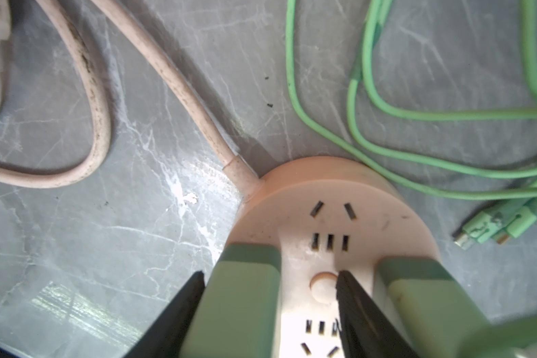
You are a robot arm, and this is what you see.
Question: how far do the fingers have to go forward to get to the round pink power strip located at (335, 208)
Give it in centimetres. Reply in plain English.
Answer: That'd be 1.2 centimetres.

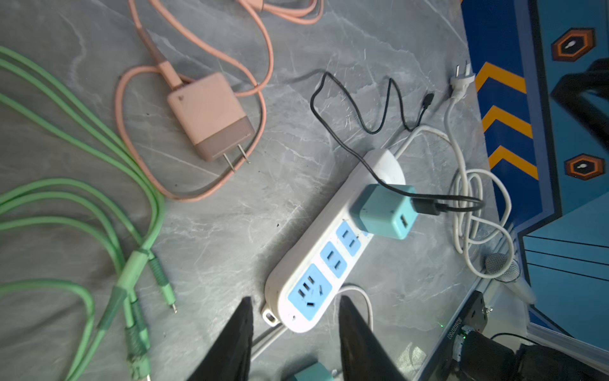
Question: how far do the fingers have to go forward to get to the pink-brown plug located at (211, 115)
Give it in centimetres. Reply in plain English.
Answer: That'd be 8.3 centimetres.

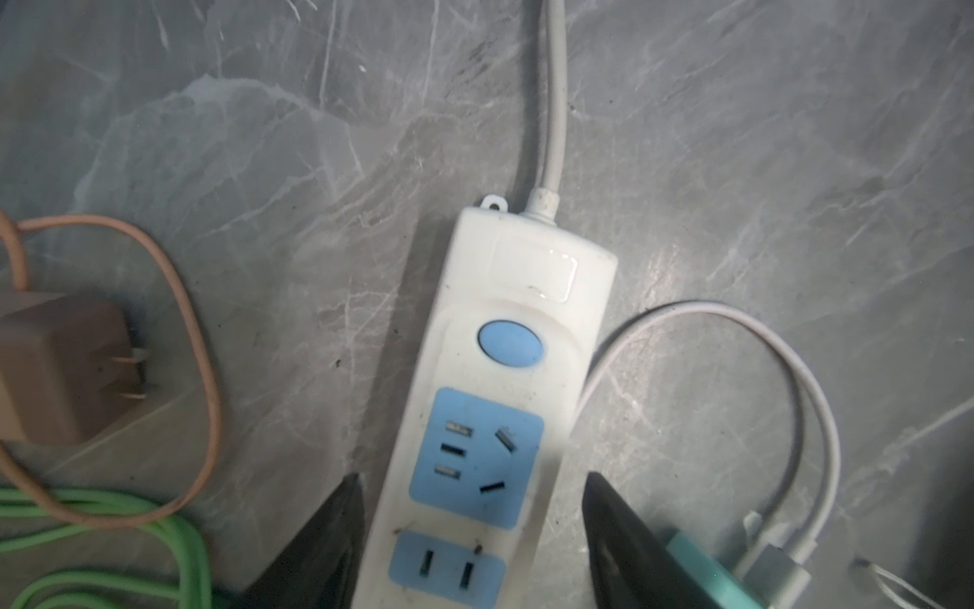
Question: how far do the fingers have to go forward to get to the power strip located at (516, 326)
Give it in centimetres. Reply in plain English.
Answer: That'd be 2.6 centimetres.

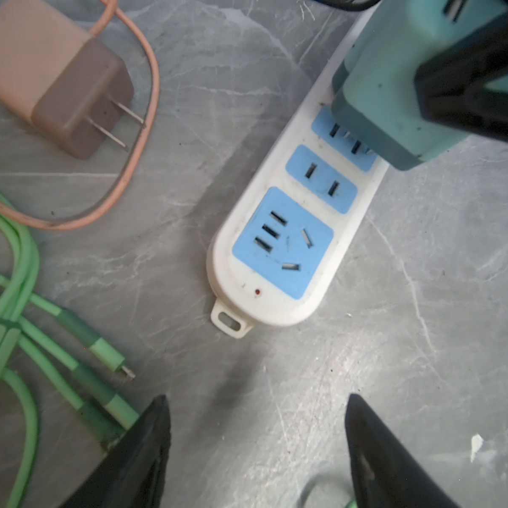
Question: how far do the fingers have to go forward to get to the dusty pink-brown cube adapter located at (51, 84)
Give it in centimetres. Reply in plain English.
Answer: That'd be 6.0 centimetres.

